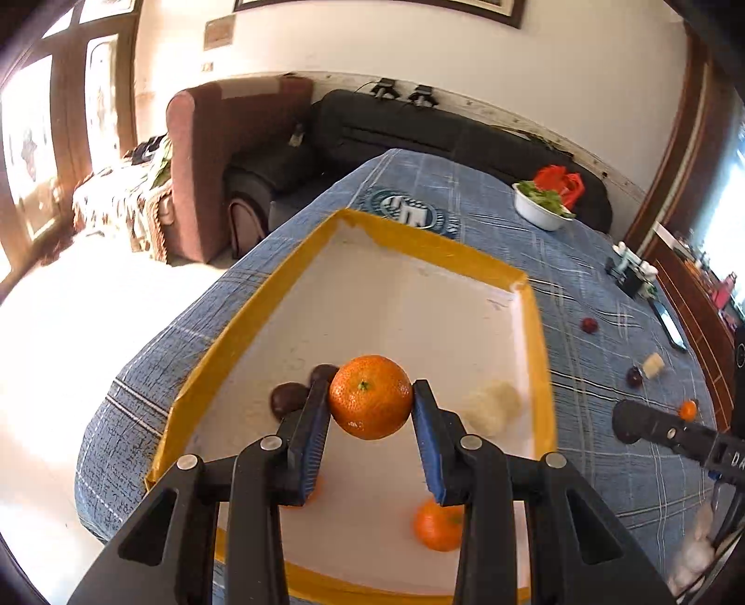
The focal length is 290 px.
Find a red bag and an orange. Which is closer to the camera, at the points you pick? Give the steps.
Red bag: pixel (552, 177), depth: about 95.2 cm
Orange: pixel (371, 395), depth: about 10.3 cm
Compare the depths: 10.3 < 95.2
Answer: orange
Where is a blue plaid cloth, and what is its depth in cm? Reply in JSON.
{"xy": [596, 358], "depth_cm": 28.0}
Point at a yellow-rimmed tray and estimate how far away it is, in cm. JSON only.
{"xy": [368, 284], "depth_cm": 28.2}
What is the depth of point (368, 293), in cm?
27.4
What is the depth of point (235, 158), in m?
1.11
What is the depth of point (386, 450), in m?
0.17
